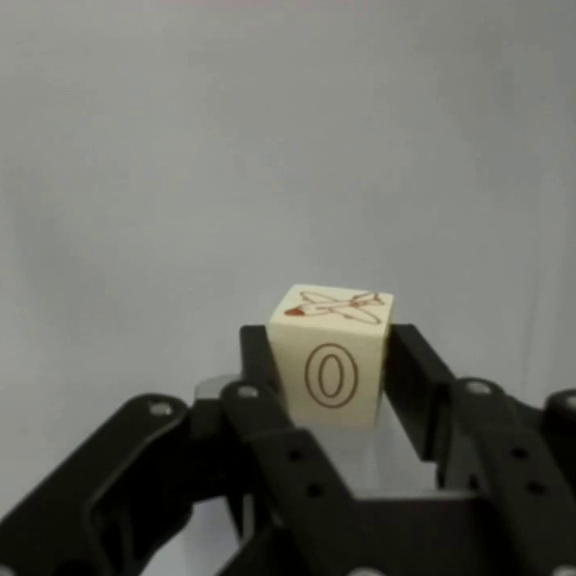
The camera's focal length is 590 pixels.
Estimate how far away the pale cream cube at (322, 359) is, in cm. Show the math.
True span ≈ 4.0 cm
Endpoints: (315, 423), (332, 287)
Span in pixels = √((332 − 315)² + (423 − 287)²) = 137 px
Depth = focal length × true span ÷ span in pixels = 590 × 4.0 ÷ 137 = 17.2 cm
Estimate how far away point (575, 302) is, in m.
0.427
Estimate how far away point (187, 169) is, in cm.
17.3
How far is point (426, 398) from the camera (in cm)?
13.5
